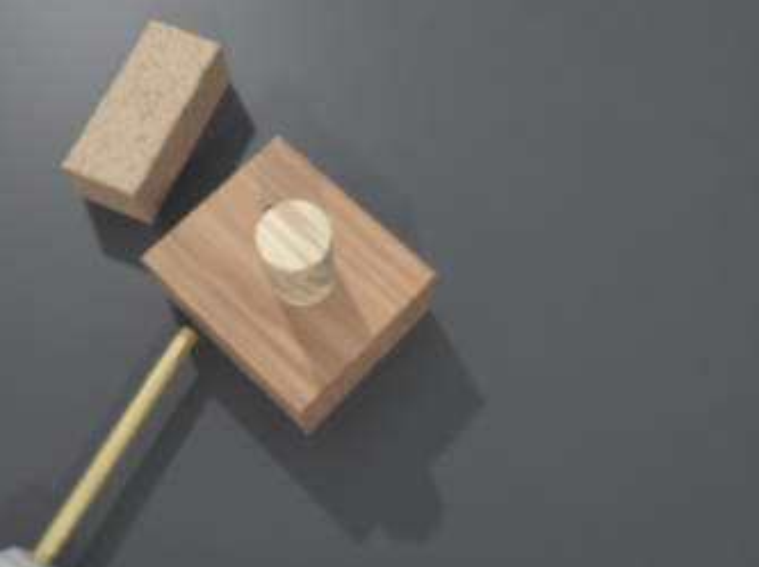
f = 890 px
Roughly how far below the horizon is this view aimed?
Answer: 71°.
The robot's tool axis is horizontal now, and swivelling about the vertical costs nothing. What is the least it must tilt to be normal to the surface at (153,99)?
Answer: 90°.
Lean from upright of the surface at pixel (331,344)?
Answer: 90°.
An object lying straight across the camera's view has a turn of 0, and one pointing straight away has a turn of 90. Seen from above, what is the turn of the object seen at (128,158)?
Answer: 68°.
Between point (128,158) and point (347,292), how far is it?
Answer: 3 in.
